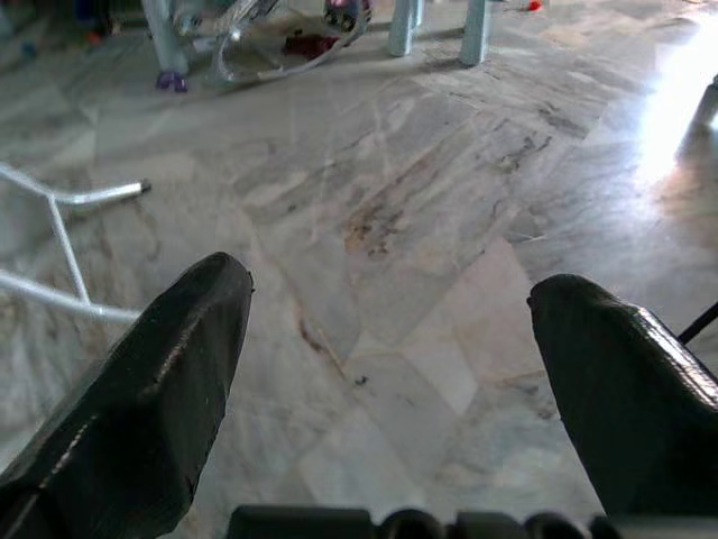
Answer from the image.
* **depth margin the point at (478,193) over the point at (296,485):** 41.8 cm
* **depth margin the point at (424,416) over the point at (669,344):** 72.3 cm
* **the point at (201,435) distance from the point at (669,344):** 7.5 cm
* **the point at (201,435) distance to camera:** 7.4 cm
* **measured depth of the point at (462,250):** 102.1 cm
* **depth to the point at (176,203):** 110.3 cm
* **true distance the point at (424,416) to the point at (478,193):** 59.1 cm
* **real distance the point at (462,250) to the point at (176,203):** 68.8 cm
